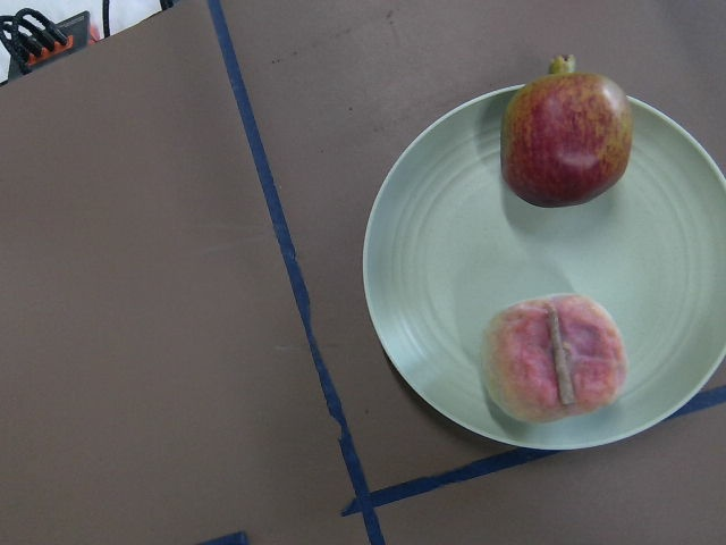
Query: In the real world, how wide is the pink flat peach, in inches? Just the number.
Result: 2.8
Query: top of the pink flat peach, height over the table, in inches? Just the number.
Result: 3.0
